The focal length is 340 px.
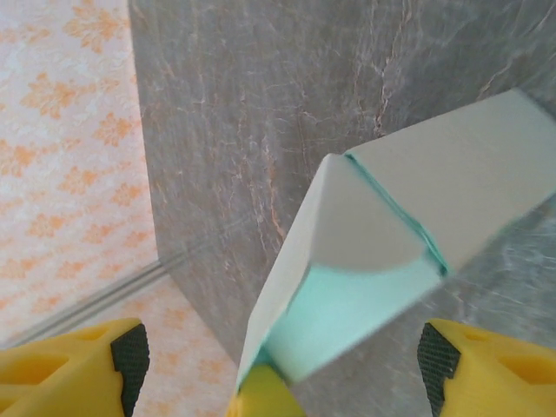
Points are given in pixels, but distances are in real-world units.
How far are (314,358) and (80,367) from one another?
0.117 metres

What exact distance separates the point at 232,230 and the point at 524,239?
0.301 meters

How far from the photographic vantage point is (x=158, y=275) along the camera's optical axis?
2.625 ft

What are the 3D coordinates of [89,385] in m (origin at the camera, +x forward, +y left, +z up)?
(0.067, 0.038, -0.036)

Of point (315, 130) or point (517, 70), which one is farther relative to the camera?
point (315, 130)

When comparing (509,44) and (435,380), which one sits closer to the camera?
(435,380)

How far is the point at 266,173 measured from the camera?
30.4 cm

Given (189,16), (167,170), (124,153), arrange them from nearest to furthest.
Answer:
(189,16), (167,170), (124,153)

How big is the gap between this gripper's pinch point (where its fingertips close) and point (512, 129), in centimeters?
10.8

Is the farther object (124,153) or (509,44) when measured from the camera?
(124,153)

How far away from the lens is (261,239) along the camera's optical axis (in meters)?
0.363

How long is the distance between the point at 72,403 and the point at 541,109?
7.09 inches

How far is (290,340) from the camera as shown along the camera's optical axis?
0.162 metres

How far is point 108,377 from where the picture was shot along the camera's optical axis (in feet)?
0.243

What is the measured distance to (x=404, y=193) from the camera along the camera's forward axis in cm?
9.0

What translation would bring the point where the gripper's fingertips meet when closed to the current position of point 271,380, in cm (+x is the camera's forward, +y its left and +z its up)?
(9.0, 0.6, -6.0)

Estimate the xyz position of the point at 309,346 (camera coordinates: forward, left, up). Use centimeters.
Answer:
(15.6, -1.3, -6.5)

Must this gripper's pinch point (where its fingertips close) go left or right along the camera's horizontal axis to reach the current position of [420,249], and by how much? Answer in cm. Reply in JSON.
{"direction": "right", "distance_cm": 3.4}

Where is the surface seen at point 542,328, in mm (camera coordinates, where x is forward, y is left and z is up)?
(177, -137, -65)

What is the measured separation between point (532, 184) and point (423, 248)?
0.180 ft

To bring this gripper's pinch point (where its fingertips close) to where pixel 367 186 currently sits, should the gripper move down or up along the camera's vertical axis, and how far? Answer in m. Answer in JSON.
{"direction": "up", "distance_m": 0.040}

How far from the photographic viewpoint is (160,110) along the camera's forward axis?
0.416m

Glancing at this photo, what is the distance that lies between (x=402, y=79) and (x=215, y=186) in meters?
0.260

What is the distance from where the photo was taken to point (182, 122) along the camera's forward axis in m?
0.383

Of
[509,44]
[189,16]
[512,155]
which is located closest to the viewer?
[512,155]

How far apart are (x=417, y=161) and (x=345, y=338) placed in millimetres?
74

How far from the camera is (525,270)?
0.170 m
